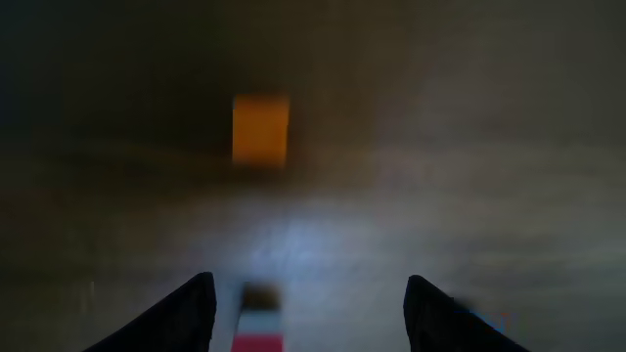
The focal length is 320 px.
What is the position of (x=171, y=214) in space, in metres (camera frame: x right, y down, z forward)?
(-0.076, 0.021, 0.179)

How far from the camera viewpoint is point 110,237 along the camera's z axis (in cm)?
17.7

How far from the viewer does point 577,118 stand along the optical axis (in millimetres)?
197

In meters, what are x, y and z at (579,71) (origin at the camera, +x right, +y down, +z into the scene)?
(0.169, -0.065, 0.194)

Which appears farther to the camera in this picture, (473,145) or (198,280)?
(473,145)

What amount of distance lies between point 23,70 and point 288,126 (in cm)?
14.0

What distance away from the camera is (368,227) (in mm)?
191

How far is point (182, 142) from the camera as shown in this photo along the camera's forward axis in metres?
0.175

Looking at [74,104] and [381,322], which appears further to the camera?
[381,322]

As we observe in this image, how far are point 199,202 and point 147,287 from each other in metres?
0.059

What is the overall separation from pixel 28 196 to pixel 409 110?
21.8 centimetres

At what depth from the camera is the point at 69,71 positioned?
6.50 inches

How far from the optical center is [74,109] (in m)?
0.167

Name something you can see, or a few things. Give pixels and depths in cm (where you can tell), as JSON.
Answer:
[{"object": "orange cube", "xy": [261, 129], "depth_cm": 15.2}, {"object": "red cube", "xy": [258, 338]}]

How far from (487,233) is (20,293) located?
0.911 feet

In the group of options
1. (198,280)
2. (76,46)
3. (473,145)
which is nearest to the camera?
(198,280)

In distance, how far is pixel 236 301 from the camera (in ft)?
0.620

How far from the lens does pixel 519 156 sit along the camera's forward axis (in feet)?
0.643
